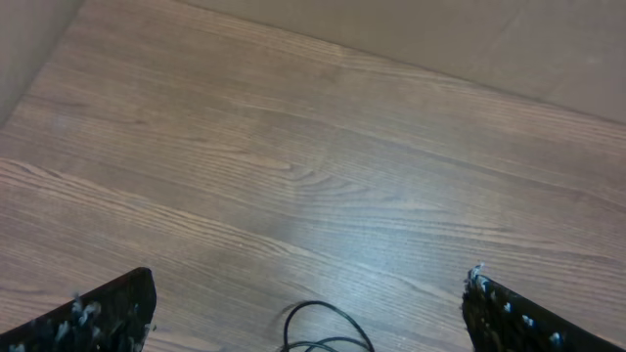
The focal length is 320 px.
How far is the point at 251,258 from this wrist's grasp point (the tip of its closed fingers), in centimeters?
40.4

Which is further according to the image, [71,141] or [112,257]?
[71,141]

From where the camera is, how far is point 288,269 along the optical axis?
47.7 cm

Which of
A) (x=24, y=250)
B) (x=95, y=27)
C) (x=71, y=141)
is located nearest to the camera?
(x=24, y=250)

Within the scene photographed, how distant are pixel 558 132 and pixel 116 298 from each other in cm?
70.3

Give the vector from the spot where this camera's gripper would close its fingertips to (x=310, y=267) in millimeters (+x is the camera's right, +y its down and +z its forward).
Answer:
(-5, 103, 383)

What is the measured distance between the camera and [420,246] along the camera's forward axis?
496mm

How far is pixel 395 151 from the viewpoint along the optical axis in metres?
0.543

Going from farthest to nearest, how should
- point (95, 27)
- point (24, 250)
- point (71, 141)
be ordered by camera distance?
point (95, 27) → point (71, 141) → point (24, 250)

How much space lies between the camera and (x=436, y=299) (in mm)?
474

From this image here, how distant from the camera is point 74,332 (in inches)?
2.53

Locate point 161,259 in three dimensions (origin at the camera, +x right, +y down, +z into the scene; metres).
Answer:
(-0.227, 0.124, 0.471)

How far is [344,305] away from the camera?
1.526ft

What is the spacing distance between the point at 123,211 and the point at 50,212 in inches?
4.35

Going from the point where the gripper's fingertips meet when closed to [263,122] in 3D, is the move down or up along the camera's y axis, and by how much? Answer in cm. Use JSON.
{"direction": "up", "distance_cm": 12.6}

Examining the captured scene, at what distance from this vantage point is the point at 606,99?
1.774 feet

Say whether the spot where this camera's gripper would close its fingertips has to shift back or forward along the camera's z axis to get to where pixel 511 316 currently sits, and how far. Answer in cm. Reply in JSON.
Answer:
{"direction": "back", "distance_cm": 2.1}

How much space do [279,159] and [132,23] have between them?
39.0 centimetres

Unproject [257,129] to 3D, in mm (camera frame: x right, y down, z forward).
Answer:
(-96, -80, 541)

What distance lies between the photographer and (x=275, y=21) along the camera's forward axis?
1.944 feet

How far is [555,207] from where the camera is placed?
1.730ft

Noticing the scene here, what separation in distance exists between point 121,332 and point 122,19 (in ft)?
2.262

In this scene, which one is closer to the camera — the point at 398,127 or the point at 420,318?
the point at 420,318

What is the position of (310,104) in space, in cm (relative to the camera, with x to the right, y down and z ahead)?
(-0.7, -12.7, 56.1)

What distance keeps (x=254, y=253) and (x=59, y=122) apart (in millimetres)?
398

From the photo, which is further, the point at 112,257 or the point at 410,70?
the point at 410,70

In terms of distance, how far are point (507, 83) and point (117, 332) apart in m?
0.666
